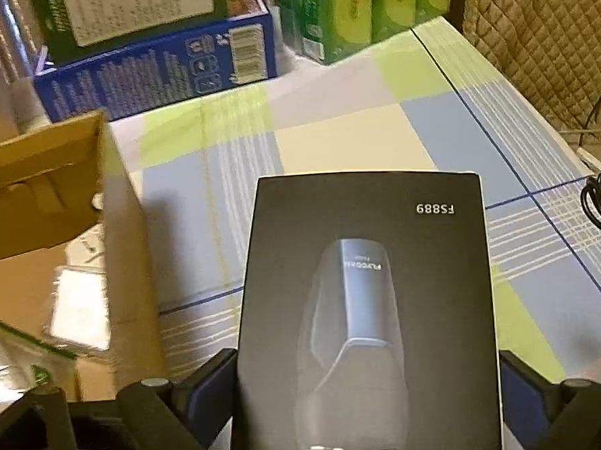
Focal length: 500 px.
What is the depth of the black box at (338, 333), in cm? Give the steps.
Actual span ≈ 7.2 cm
Opposite edges: (240, 333), (494, 333)
Span in the image = 494 − 240 = 254 px
Distance = focal length × actual span ÷ span in the image = 500 × 7.2 ÷ 254 = 14.2 cm
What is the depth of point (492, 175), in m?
0.494
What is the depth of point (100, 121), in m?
0.334
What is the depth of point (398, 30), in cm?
64.6
